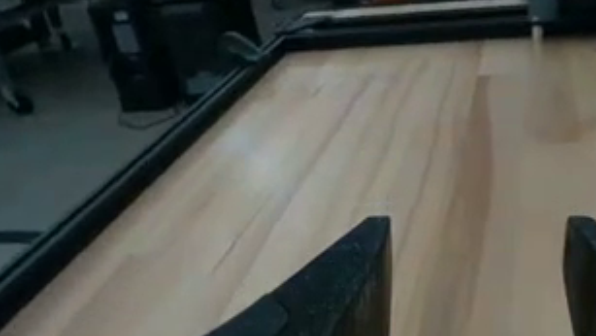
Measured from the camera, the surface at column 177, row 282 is 41.6 centimeters away.
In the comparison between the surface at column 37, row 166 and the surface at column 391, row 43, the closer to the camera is the surface at column 391, row 43.
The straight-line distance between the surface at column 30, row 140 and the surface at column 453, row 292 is 320.6 centimeters.
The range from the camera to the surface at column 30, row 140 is 326.4 centimeters.
